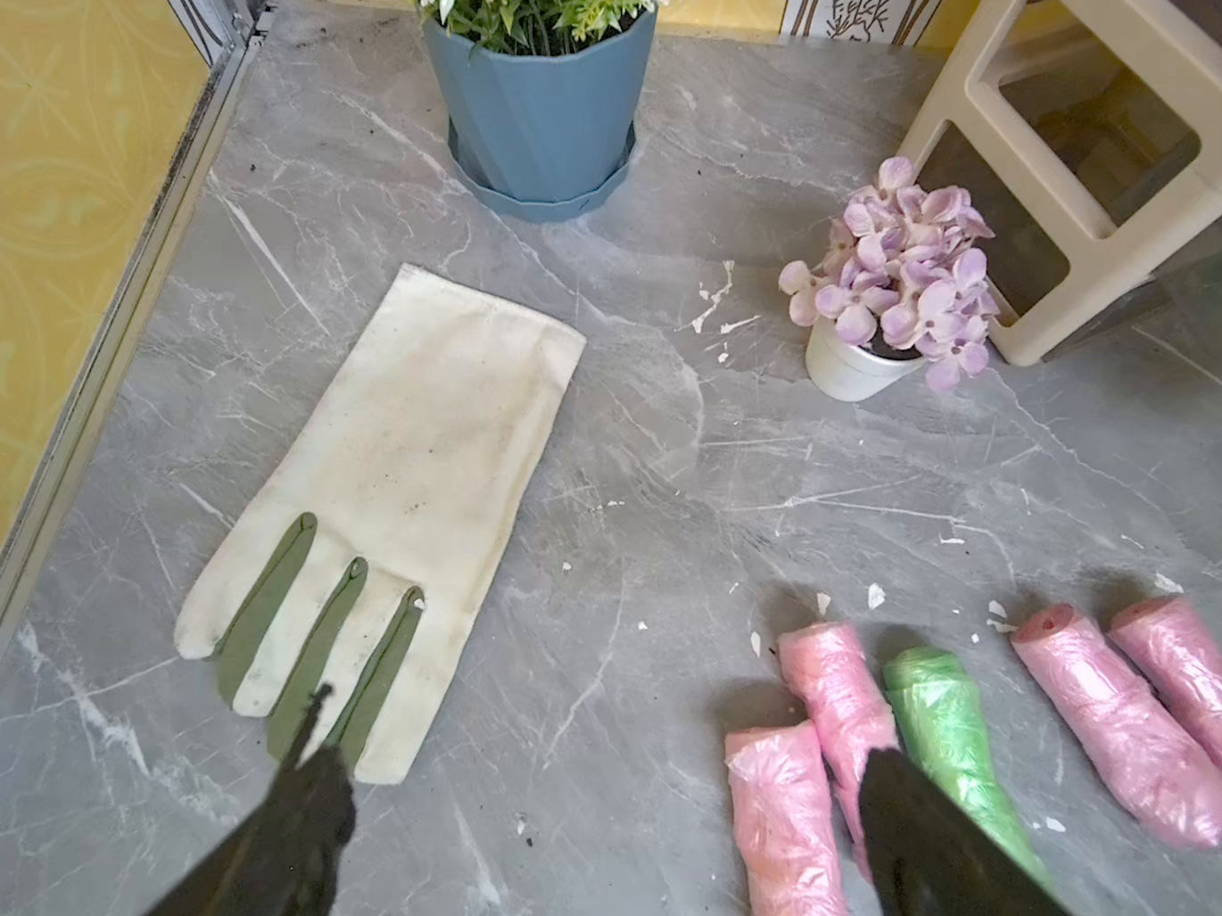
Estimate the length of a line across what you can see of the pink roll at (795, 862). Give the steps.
Real span: about 3.8 cm
Opposite edges: (747, 871), (836, 856)
Apparent span = sqrt((836 - 747)^2 + (871 - 856)^2) = 90 px
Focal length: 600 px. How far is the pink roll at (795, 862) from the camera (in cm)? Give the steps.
Depth = focal length * real span / apparent span = 600 * 3.8 / 90 = 25.3 cm
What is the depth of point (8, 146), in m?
0.347
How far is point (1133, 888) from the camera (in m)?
0.278
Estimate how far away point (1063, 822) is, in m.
0.288
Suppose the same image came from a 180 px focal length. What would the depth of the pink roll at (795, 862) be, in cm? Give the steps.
Depth = focal length * real span / apparent span = 180 * 3.8 / 90 = 7.6 cm
